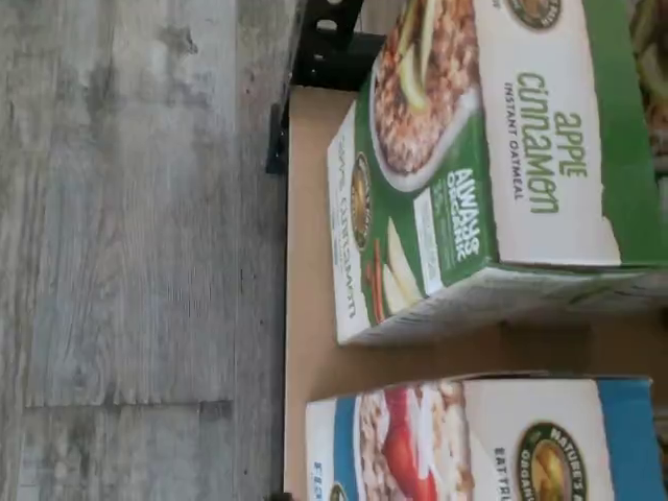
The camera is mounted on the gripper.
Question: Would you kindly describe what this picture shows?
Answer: Green-and-white and blue-and-white food boxes sit on a brown surface beside a grey wood-look floor, with a black perforated frame piece near the top.

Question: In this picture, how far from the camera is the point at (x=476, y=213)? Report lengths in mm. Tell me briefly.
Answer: Maybe 193 mm.

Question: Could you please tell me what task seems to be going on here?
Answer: Grocery boxes seem to be being handled or arranged on a brown surface.

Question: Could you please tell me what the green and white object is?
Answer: A box of instant oatmeal

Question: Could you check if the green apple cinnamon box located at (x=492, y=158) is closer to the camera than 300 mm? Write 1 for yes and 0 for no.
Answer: 1

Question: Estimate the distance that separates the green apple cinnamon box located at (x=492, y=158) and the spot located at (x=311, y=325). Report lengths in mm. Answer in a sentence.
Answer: My estimate is 206 mm.

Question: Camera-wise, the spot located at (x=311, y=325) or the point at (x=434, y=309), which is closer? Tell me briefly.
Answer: The point at (x=434, y=309), by the look of it.

